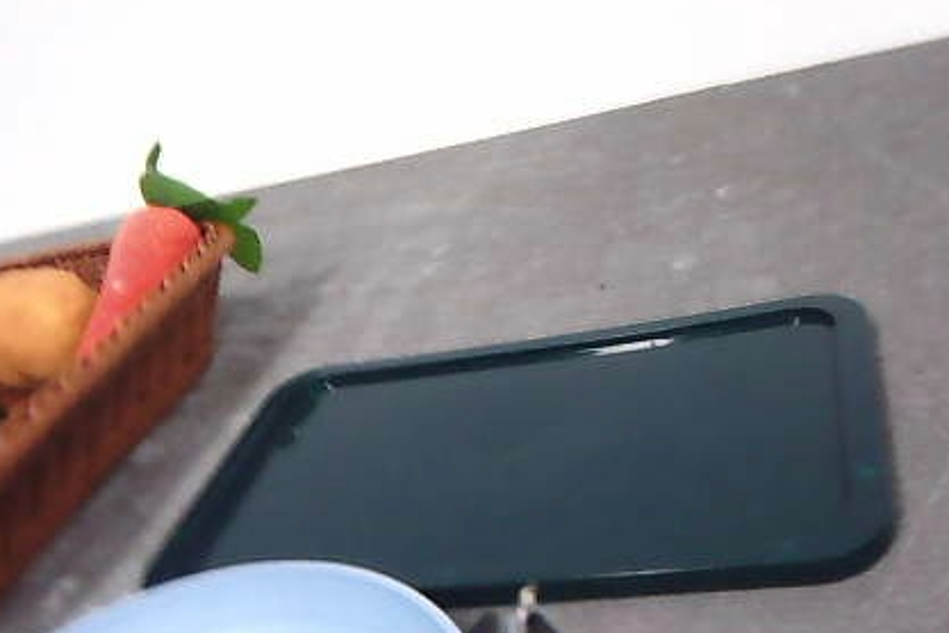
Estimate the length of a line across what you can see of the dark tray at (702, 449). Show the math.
True size ≈ 26.7 cm
Edge pixels: (180, 526), (883, 429)
Apparent size = √((883 - 180)² + (526 - 429)²) = 710 px
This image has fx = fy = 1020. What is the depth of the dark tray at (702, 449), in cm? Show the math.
Depth = focal length · true size / apparent size = 1020 · 26.7 / 710 = 38.4 cm
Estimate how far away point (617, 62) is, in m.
0.709
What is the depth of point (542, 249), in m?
0.561
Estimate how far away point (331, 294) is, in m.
0.593
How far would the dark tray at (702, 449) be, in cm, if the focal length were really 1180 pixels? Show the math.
Depth = focal length · true size / apparent size = 1180 · 26.7 / 710 = 44.4 cm
